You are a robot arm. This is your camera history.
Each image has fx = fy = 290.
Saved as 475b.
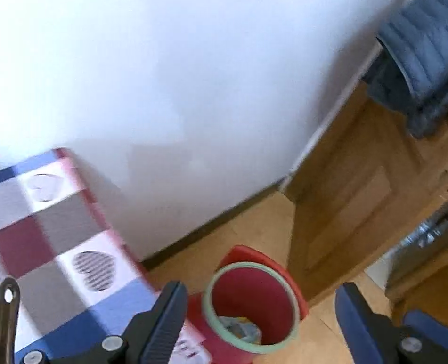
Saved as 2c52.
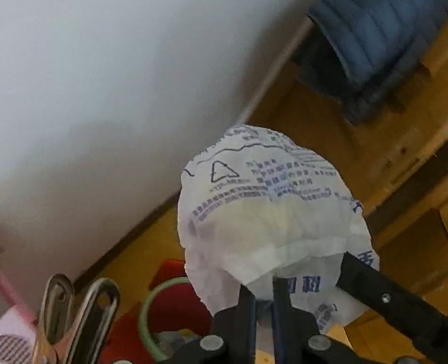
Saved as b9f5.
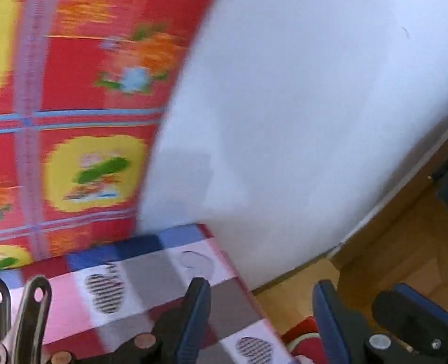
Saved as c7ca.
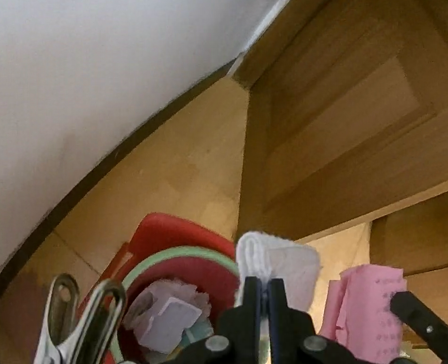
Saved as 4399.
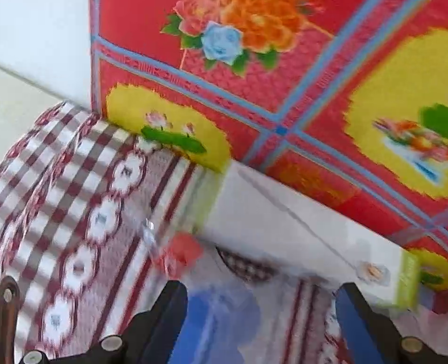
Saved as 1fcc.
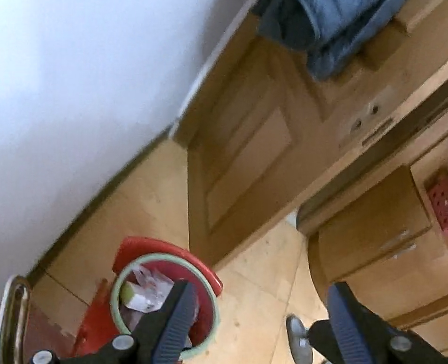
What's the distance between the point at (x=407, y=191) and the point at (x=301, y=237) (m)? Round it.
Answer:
approx. 0.73 metres
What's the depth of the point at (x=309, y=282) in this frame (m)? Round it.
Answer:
approx. 1.47 metres
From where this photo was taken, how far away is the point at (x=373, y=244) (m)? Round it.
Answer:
approx. 1.19 metres
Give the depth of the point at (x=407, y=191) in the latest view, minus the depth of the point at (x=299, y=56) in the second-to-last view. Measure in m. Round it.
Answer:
0.97 metres
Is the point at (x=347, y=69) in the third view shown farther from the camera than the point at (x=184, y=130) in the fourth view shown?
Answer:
no
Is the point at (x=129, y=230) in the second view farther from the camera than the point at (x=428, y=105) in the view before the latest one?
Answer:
yes
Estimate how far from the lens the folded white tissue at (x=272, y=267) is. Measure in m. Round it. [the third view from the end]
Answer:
approx. 0.14 metres
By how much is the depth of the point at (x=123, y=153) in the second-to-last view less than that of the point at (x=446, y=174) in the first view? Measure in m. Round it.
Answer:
0.31 metres
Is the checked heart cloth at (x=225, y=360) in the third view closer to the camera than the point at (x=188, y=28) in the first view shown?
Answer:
yes
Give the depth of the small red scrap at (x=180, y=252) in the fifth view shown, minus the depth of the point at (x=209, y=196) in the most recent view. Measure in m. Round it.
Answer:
-1.00 metres
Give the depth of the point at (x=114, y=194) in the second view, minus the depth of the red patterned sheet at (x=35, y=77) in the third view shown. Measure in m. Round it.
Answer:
0.62 metres
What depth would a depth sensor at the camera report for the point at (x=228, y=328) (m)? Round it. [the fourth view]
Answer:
approx. 0.09 metres
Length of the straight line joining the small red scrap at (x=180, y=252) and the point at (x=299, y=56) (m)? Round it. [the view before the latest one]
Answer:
approx. 0.14 metres
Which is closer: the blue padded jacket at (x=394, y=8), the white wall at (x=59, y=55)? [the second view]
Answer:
the white wall
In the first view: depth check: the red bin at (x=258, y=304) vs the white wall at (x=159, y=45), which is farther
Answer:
the red bin
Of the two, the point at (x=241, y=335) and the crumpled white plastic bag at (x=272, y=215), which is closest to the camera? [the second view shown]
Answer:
the point at (x=241, y=335)
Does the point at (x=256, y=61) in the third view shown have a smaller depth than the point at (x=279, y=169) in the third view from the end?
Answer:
yes
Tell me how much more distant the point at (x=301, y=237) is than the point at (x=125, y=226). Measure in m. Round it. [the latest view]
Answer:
approx. 0.47 metres
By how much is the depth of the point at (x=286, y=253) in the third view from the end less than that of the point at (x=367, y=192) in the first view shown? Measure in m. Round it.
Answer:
0.77 metres
